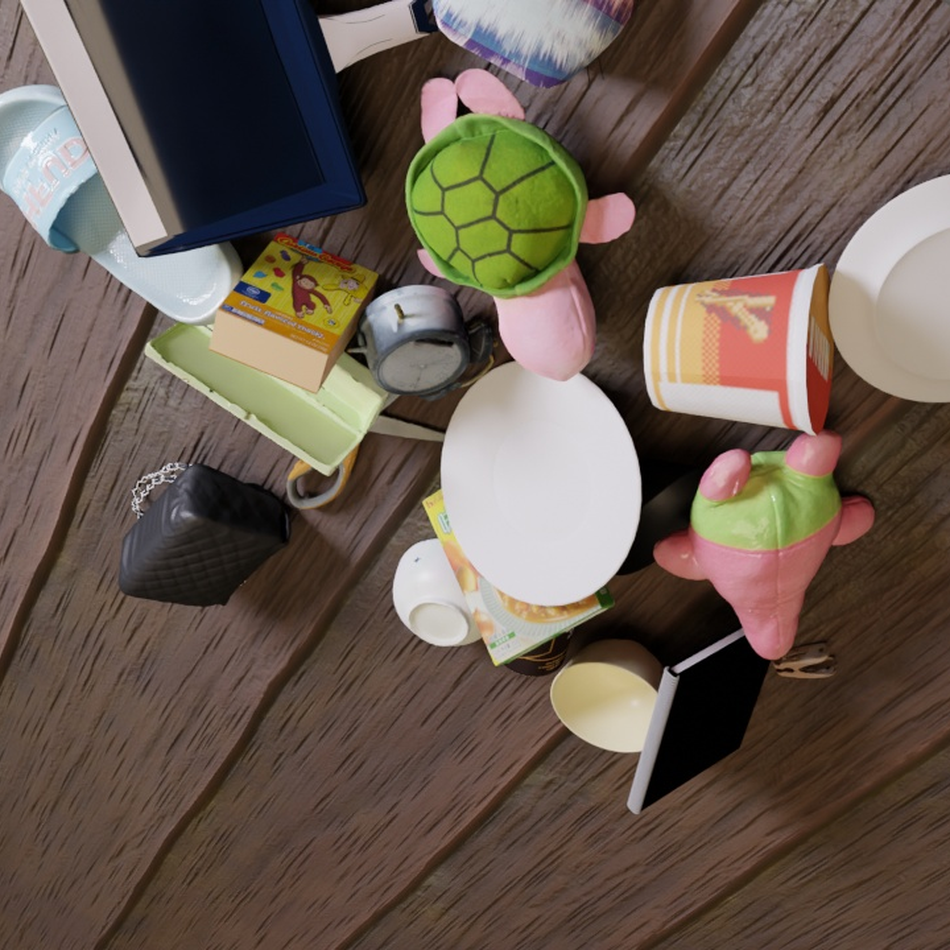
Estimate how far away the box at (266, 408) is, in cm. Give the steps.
Edges: (172, 325), (355, 446)
Real span ≈ 18.3 cm
Span in the image = sqrt((355 - 172)^2 + (446 - 325)^2) = 219 px
Focal length ≈ 1210 px
Depth = focal length * real span / span in the image = 1210 * 18.3 / 219 = 101.1 cm
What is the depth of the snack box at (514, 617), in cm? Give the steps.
Edges: (435, 490), (519, 658)
Real span ≈ 16.8 cm
Span in the image = sqrt((519 - 435)^2 + (658 - 490)^2) = 188 px
Depth = focal length * real span / span in the image = 1210 * 16.8 / 188 = 108.1 cm
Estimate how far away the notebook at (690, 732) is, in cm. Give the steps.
Edges: (741, 630), (634, 813)
Real span ≈ 20.2 cm
Span in the image = sqrt((741 - 634)^2 + (813 - 630)^2) = 212 px
Depth = focal length * real span / span in the image = 1210 * 20.2 / 212 = 115.3 cm
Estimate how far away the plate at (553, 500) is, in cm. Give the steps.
Edges: (519, 364), (519, 600)
Real span ≈ 20.0 cm
Span in the image = 600 - 364 = 236 px
Depth = focal length * real span / span in the image = 1210 * 20.0 / 236 = 102.5 cm
